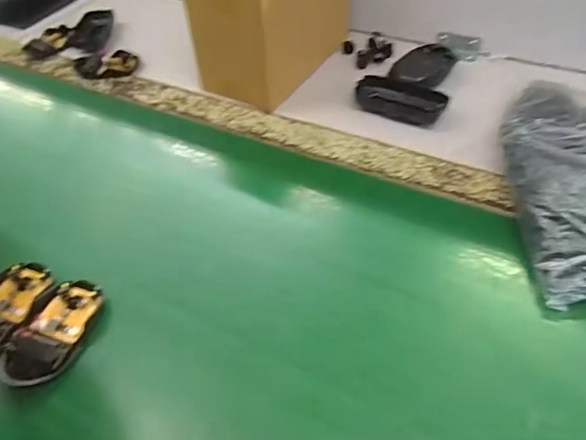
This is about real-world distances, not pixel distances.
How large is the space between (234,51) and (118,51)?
0.879 feet

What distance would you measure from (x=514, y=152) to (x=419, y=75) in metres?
0.187

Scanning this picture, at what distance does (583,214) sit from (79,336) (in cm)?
42.8

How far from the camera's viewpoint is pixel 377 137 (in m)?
0.555

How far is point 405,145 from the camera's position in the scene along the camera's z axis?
54.5cm

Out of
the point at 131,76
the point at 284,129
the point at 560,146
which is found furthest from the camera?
the point at 131,76

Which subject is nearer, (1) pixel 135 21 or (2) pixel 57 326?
(2) pixel 57 326

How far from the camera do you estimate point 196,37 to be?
0.567 m

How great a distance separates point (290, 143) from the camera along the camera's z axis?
551 mm

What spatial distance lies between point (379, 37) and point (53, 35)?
20.74 inches

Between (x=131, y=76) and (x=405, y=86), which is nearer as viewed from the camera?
(x=405, y=86)

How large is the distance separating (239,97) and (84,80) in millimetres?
252

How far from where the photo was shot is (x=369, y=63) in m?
0.666

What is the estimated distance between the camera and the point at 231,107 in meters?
0.608

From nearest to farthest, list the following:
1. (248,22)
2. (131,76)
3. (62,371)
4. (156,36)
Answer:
(62,371), (248,22), (131,76), (156,36)

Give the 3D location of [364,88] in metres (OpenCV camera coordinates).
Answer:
(0.089, -0.164, 0.584)

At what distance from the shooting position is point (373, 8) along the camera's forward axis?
70.1cm

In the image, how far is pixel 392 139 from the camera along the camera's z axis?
0.551 m

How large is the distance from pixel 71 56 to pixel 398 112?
510mm

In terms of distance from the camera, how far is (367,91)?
1.914 ft

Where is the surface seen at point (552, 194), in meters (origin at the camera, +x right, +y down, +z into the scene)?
(0.226, -0.023, 0.419)

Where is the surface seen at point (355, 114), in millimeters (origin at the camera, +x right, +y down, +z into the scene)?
(77, -130, 577)
